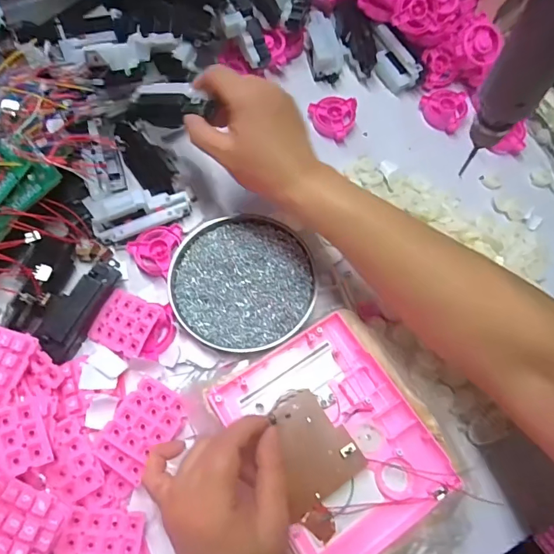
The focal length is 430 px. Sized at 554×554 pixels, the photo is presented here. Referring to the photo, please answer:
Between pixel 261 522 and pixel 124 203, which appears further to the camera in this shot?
pixel 124 203

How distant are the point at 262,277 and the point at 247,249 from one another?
3.2 cm

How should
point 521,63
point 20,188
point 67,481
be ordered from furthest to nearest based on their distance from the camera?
point 20,188
point 67,481
point 521,63

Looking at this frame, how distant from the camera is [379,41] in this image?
52.0 centimetres

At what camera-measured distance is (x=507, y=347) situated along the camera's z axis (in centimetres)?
28.8

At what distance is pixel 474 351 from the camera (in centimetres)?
30.4

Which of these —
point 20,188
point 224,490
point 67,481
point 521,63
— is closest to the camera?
point 521,63

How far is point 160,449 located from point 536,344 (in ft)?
0.875

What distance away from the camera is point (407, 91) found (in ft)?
1.732

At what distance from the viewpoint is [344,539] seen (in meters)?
0.323

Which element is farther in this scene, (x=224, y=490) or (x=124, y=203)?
(x=124, y=203)

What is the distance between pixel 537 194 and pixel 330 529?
1.328 ft

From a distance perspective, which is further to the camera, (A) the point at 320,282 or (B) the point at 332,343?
(A) the point at 320,282

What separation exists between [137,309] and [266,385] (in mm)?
134

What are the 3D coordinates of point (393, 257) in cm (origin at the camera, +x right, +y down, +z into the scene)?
(8.6, -1.5, 31.8)

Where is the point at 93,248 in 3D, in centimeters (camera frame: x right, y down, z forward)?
(-18.1, -2.8, 42.4)

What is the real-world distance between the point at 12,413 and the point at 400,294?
0.305 m

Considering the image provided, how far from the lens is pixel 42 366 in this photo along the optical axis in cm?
35.4

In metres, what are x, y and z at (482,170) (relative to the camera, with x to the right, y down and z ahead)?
(0.230, -0.120, 0.482)

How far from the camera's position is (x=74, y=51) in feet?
1.405

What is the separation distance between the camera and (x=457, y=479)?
1.080 ft

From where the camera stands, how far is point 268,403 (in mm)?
357

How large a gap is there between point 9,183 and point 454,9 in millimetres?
520
